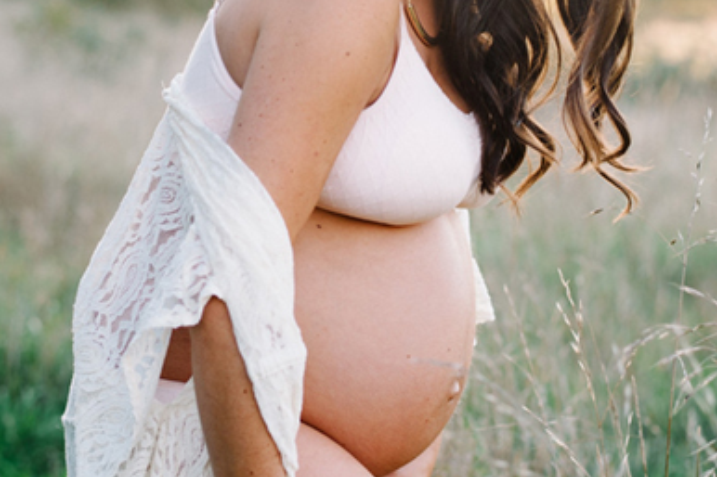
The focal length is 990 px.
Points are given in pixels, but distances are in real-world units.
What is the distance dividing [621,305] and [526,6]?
191cm

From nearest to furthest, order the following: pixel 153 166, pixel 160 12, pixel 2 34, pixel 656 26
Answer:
pixel 153 166 → pixel 2 34 → pixel 656 26 → pixel 160 12

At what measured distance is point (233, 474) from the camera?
1206mm

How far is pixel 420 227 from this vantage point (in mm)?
1559

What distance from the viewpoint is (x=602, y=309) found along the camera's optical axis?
3.63 meters

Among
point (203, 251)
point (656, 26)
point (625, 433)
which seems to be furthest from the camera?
point (656, 26)

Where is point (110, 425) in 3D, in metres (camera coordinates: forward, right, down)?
(1.33, -0.33, 0.25)

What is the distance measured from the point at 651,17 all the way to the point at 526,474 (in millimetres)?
16076

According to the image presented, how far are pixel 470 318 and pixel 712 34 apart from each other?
12.5 m

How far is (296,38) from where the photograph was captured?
1.15 meters

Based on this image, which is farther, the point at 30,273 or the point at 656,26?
the point at 656,26

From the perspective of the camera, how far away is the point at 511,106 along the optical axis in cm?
165

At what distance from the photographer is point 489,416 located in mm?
2653

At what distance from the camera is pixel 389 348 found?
1.49m

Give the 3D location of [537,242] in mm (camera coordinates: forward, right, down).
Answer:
(4532, 779, 5)

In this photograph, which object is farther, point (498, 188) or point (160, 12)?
point (160, 12)

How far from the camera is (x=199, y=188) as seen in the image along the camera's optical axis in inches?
46.5

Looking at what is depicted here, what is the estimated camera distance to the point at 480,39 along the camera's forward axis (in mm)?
1668

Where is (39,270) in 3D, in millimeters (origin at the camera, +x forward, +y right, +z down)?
(4509, -1477, 150)

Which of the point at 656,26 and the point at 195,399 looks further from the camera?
the point at 656,26

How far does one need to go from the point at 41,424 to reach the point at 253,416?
246 cm

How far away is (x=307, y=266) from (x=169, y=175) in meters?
0.23

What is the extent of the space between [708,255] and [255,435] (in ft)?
15.5
